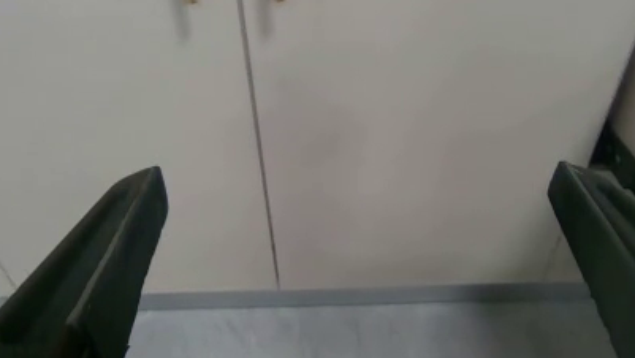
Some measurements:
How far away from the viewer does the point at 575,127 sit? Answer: Approximately 0.59 m.
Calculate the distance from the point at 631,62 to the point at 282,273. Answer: Approximately 0.50 m.
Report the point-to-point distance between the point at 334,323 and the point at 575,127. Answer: Approximately 0.46 m.
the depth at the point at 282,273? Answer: Approximately 0.74 m.
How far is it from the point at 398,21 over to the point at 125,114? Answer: Approximately 0.30 m.
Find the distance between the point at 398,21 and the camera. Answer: Approximately 0.50 m.
